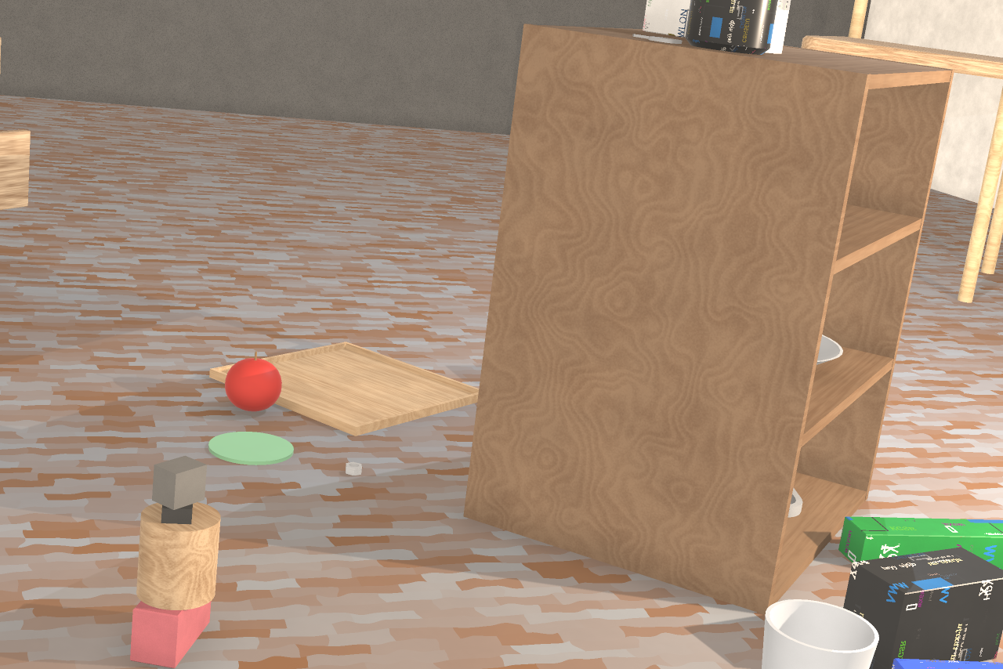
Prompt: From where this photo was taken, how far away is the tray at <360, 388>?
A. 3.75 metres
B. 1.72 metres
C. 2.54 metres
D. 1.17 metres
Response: B.

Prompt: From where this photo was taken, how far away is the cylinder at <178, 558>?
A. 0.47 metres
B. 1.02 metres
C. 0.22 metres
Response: B.

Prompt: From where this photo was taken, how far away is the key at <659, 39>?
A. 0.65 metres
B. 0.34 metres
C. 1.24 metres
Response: C.

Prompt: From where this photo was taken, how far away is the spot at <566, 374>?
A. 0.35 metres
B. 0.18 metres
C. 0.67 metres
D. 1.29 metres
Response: D.

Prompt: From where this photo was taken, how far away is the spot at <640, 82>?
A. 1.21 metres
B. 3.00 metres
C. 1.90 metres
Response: A.

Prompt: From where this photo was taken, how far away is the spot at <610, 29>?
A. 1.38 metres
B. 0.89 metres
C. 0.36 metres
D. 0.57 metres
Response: A.

